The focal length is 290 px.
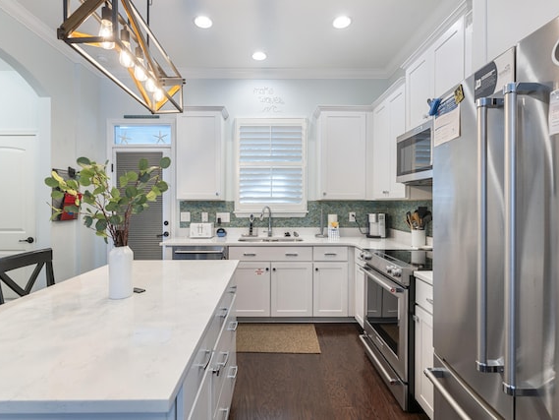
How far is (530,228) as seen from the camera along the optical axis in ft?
2.72

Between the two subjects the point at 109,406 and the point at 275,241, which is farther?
the point at 275,241

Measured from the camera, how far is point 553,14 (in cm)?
97

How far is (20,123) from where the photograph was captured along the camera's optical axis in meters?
3.34

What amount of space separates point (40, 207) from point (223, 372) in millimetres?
2936

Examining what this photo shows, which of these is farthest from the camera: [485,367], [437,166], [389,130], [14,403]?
[389,130]

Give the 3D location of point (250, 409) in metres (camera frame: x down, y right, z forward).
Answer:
(1.34, -0.20, 1.94)

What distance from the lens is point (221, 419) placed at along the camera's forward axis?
4.68 feet

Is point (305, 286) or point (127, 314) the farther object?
point (305, 286)

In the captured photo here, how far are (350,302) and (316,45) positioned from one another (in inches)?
114

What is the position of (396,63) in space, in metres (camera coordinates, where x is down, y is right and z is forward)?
(-1.80, 1.44, 3.61)

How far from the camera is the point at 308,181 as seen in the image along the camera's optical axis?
390 centimetres

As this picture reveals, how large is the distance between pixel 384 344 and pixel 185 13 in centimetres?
336

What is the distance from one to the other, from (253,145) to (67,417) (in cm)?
342

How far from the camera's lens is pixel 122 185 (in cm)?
126

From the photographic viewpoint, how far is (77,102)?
341 cm

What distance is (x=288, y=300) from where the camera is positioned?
3.28 meters

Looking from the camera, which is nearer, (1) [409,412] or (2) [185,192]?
(1) [409,412]

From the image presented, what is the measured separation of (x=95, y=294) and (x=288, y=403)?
149 centimetres

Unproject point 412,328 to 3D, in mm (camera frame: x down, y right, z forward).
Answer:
(772, 865, 1923)

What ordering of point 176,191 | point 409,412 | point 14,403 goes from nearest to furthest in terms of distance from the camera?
point 14,403, point 409,412, point 176,191

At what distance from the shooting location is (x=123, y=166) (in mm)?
3884

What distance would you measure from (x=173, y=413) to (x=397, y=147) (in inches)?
98.9
